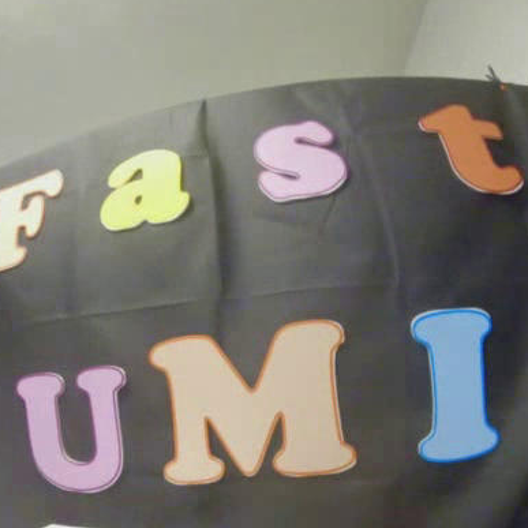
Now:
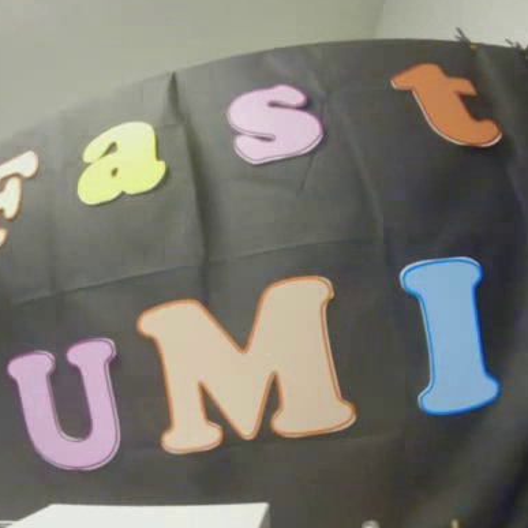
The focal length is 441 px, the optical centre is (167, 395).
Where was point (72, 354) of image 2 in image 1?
[82, 378]
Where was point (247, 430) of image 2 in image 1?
[249, 467]
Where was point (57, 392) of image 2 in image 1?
[65, 415]
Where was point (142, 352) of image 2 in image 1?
[152, 383]
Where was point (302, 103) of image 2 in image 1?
[328, 141]
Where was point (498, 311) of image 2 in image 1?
[504, 364]
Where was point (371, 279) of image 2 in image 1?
[383, 325]
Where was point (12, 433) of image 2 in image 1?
[17, 450]
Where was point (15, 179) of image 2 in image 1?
[39, 197]
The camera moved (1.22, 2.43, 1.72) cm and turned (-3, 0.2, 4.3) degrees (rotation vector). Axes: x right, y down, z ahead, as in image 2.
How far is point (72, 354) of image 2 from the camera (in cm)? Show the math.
In image 1: (82, 378)
Lens distortion: too large to triangulate
Depth by eye ~ 94.3 cm
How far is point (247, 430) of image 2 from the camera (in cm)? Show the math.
In image 1: (249, 467)
Lens distortion: too large to triangulate
Depth by eye ~ 81.0 cm
